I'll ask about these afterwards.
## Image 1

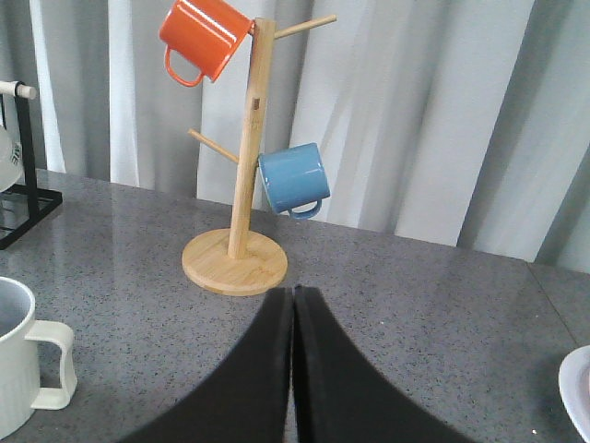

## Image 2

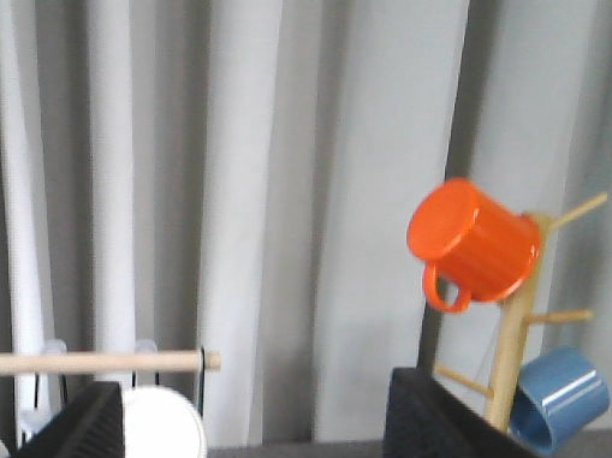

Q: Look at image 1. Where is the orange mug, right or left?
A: left
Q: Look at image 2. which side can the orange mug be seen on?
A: right
